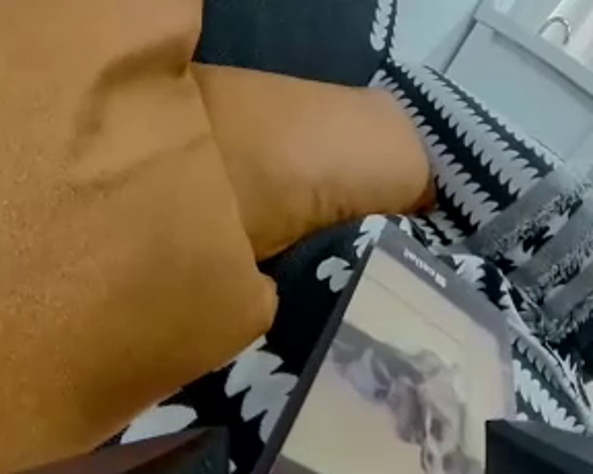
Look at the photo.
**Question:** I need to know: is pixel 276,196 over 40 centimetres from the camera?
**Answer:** nope

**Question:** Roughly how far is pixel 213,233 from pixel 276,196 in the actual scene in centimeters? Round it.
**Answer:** approx. 10 centimetres

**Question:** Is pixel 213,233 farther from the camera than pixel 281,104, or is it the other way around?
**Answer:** pixel 281,104

